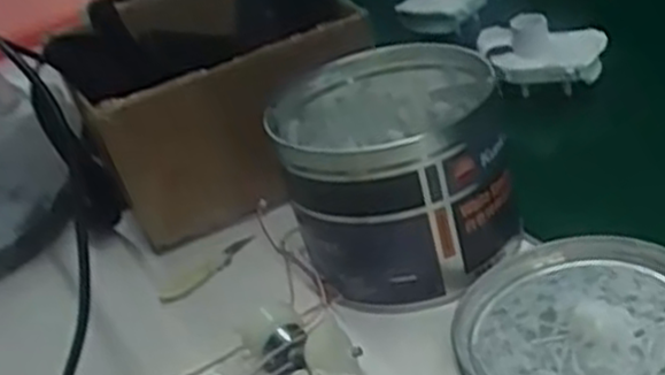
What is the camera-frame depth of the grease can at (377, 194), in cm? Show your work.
Edge pixels: (391, 45), (391, 311)
Physical span parallel to the image plane ≈ 15.3 cm
Span in the image = 311 - 45 = 266 px
Focal length ≈ 890 px
Depth = focal length * physical span / span in the image = 890 * 15.3 / 266 = 51.2 cm
